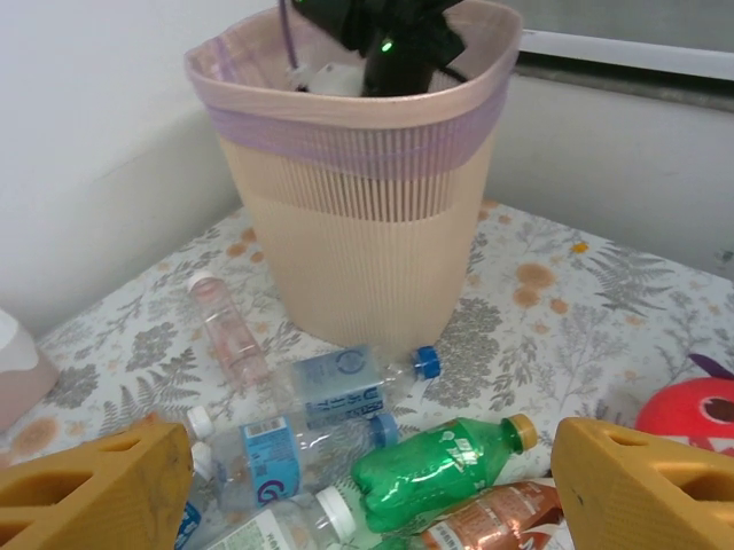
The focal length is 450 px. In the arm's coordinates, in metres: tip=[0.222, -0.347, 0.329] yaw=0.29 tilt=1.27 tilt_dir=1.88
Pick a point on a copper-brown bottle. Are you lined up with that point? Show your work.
Copper-brown bottle: at (493, 520)
Spot straight below the gripper: below the picture
Offset right in the picture: about 0.068 m
Offset up in the picture: about 0.071 m
Picture right, in the arm's axes = (cos(yaw), sin(yaw)) = (cos(0.29), sin(0.29)) = (0.958, 0.286)
Picture up, in the arm's axes = (-sin(yaw), cos(yaw)) = (-0.286, 0.958)
Move = offset right * picture right + offset up * picture up = 0.068 * (0.958, 0.286) + 0.071 * (-0.286, 0.958) = (0.045, 0.087) m
New position = tip + move = (0.222, -0.347) + (0.045, 0.087) = (0.267, -0.260) m
Distance to move = sqrt(0.045^2 + 0.087^2) = 0.098 m
Lined up (within 0.02 m)? 0.098 >= 0.02, so no
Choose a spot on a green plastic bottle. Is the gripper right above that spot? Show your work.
Green plastic bottle: at (442, 470)
Spot straight below the gripper: below the picture
Offset right in the picture: about 0.037 m
Offset up in the picture: about 0.110 m
Picture right, in the arm's axes = (cos(yaw), sin(yaw)) = (cos(0.29), sin(0.29)) = (0.958, 0.286)
Picture up, in the arm's axes = (-sin(yaw), cos(yaw)) = (-0.286, 0.958)
Move = offset right * picture right + offset up * picture up = 0.037 * (0.958, 0.286) + 0.110 * (-0.286, 0.958) = (0.004, 0.116) m
New position = tip + move = (0.222, -0.347) + (0.004, 0.116) = (0.226, -0.231) m
Distance to move = sqrt(0.004^2 + 0.116^2) = 0.116 m
Lined up (within 0.02 m)? 0.116 >= 0.02, so no
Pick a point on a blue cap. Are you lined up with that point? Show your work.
Blue cap: at (428, 363)
Spot straight below the gripper: below the picture
Offset right in the picture: about 0.038 m
Offset up in the picture: about 0.222 m
Picture right, in the arm's axes = (cos(yaw), sin(yaw)) = (cos(0.29), sin(0.29)) = (0.958, 0.286)
Picture up, in the arm's axes = (-sin(yaw), cos(yaw)) = (-0.286, 0.958)
Move = offset right * picture right + offset up * picture up = 0.038 * (0.958, 0.286) + 0.222 * (-0.286, 0.958) = (-0.027, 0.224) m
New position = tip + move = (0.222, -0.347) + (-0.027, 0.224) = (0.195, -0.123) m
Distance to move = sqrt((-0.027)^2 + 0.224^2) = 0.226 m
Lined up (within 0.02 m)? 0.226 >= 0.02, so no
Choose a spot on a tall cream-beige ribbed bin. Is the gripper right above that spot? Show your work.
Tall cream-beige ribbed bin: at (367, 240)
Spot straight below the gripper: below the picture
Offset right in the picture: about -0.010 m
Offset up in the picture: about 0.242 m
Picture right, in the arm's axes = (cos(yaw), sin(yaw)) = (cos(0.29), sin(0.29)) = (0.958, 0.286)
Picture up, in the arm's axes = (-sin(yaw), cos(yaw)) = (-0.286, 0.958)
Move = offset right * picture right + offset up * picture up = -0.010 * (0.958, 0.286) + 0.242 * (-0.286, 0.958) = (-0.079, 0.229) m
New position = tip + move = (0.222, -0.347) + (-0.079, 0.229) = (0.143, -0.118) m
Distance to move = sqrt((-0.079)^2 + 0.229^2) = 0.242 m
Lined up (within 0.02 m)? 0.242 >= 0.02, so no
